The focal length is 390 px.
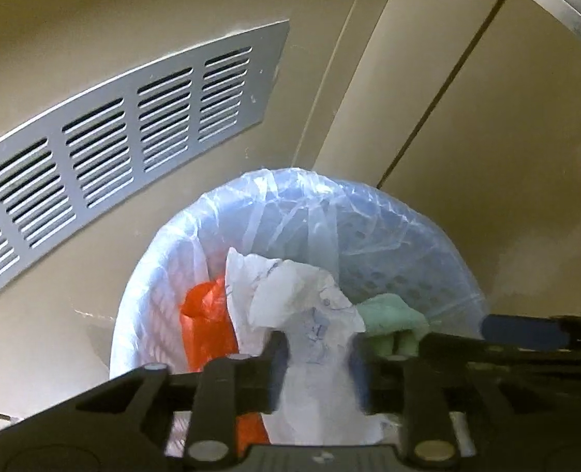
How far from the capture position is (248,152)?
0.908 feet

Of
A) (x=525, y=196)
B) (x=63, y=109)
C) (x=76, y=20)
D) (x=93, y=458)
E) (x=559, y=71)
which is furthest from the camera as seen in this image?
(x=525, y=196)

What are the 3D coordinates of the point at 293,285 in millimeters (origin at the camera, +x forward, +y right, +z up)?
(158, 1, -20)

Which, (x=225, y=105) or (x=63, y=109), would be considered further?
(x=225, y=105)

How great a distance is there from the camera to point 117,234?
221 mm

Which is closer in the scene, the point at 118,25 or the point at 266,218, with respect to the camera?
the point at 118,25

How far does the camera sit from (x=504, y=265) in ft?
0.960

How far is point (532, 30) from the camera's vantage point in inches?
7.06

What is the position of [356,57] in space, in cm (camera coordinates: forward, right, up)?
(28.3, 5.1, 14.5)

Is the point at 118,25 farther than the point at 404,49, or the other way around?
the point at 404,49

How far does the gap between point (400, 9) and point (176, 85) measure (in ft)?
0.584

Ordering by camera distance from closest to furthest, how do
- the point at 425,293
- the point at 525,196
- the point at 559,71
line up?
the point at 559,71
the point at 525,196
the point at 425,293

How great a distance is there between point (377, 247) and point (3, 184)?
25.2cm

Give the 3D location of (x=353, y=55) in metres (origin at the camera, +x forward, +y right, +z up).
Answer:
(0.276, 0.047, 0.143)

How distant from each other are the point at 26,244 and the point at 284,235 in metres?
0.181

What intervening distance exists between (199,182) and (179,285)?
7.0 cm

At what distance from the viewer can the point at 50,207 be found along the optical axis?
0.517 feet

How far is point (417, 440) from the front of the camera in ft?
0.197

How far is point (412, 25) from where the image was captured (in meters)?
0.241

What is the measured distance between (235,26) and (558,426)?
0.637ft

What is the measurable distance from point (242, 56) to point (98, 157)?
0.090 metres

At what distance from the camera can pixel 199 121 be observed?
204mm

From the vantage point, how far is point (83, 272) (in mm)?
217
